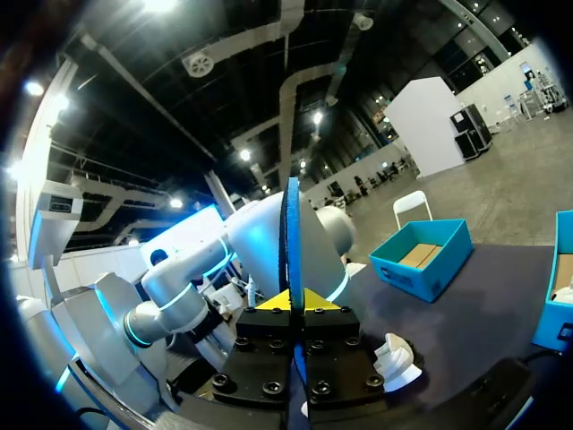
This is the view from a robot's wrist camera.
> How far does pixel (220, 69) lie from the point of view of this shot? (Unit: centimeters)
Roughly 350.9 cm.
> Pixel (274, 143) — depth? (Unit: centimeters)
Roughly 742.4 cm.
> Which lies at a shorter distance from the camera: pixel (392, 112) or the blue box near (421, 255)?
The blue box near (421, 255) is closest.
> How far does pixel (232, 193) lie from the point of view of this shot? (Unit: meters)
The depth is 7.614 m.
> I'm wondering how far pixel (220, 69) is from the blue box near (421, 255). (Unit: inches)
They're about 224.1 in apart.
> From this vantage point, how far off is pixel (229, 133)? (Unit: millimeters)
Approximately 5842 mm.
